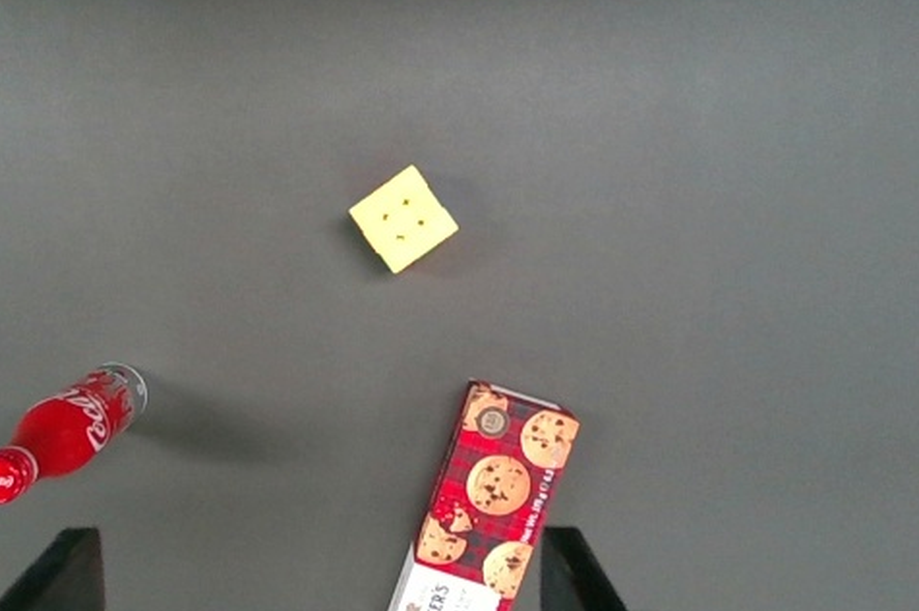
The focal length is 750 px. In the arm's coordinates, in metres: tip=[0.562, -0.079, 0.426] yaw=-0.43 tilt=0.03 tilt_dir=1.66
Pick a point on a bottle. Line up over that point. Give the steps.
Bottle: at (66, 428)
Where the gripper would land: (359, 293)
Gap right in the image ≈ -0.187 m
Gap up in the image ≈ -0.069 m
Image right, in the arm's axes = (cos(yaw), sin(yaw)) = (cos(-0.43), sin(-0.43)) = (0.909, -0.417)
Image up, in the arm's axes = (-sin(yaw), cos(yaw)) = (0.417, 0.909)
Move = gap right · image right + gap up · image up = -0.187 · (0.909, -0.417) + (-0.069) · (0.417, 0.909) = (-0.199, 0.015) m
Target = tip + move = (0.562, -0.079) + (-0.199, 0.015) = (0.363, -0.064) m
Length of the move = √((-0.199)² + 0.015²) = 0.200 m
Lined up before moving (within 0.02 m)? 0.200 ≥ 0.02, so no
